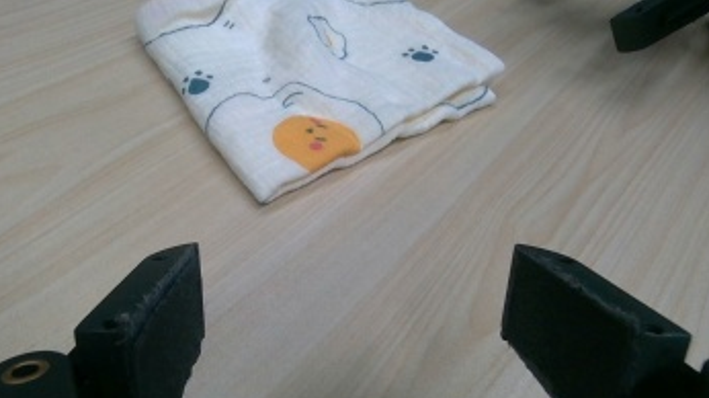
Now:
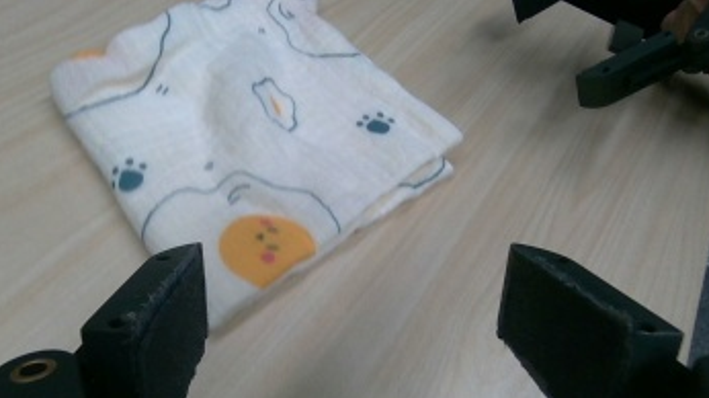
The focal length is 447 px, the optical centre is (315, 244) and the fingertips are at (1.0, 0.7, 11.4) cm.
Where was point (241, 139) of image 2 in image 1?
[296, 58]
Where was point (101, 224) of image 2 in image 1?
[171, 125]
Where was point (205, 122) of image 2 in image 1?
[265, 49]
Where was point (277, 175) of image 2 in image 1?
[328, 85]
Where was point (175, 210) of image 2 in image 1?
[235, 106]
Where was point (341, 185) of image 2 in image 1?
[386, 97]
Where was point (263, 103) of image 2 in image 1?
[317, 32]
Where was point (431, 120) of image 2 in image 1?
[474, 51]
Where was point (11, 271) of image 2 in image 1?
[94, 153]
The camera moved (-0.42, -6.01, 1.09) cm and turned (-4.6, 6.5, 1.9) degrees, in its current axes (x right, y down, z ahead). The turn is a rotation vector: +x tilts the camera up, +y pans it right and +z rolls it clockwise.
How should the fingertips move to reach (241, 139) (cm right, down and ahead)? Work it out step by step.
Same point in image 1: (296, 58)
Lens distortion: small
Corrected for the turn = (296, 58) rotated by (4.6, -6.5, -1.9) degrees = (236, 13)
Parallax in y = 13 − 139 = -126 px
Pixels from centre = 13 − 244 = -231 px
Depth = (focal length × move down − pixels from centre × move ahead) / parallax = (447 × (-6.01) − (-231) × 1.09) / (-126) = (-2686.47 − (-251.79)) / (-126) = -2434.68 / (-126) = 19.3 cm
Right of the camera = (x − centre x) × depth / focal length = (241 − 315) × 19.3 / 447 = -3.2 cm
Down from the camera = (y − centre y) × depth / focal length = (139 − 244) × 19.3 / 447 = -4.5 cm
Offset = (right, down, depth) − fingertips = (-3.2, -4.5, 19.3) − (1.0, 0.7, 11.4) = (-4.2, -5.2, 7.9) cm
If I closed now, would that point be between the fingertips? no
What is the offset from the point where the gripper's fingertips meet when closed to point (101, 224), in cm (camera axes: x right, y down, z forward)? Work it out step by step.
Same point in image 1: (171, 125)
Lens distortion: small
Corrected for the turn = (171, 125) rotated by (4.6, -6.5, -1.9) degrees = (103, 85)
Parallax in y = 85 − 224 = -139 px
Pixels from centre = 85 − 244 = -159 px
Depth = (focal length × move down − pixels from centre × move ahead) / parallax = (447 × (-6.01) − (-159) × 1.09) / (-139) = (-2686.47 − (-173.31)) / (-139) = -2513.16 / (-139) = 18.1 cm
Right of the camera = (x − centre x) × depth / focal length = (101 − 315) × 18.1 / 447 = -8.7 cm
Down from the camera = (y − centre y) × depth / focal length = (224 − 244) × 18.1 / 447 = -0.8 cm
Offset = (right, down, depth) − fingertips = (-8.7, -0.8, 18.1) − (1.0, 0.7, 11.4) = (-9.7, -1.5, 6.7) cm
If I closed now, would that point be between the fingertips? no
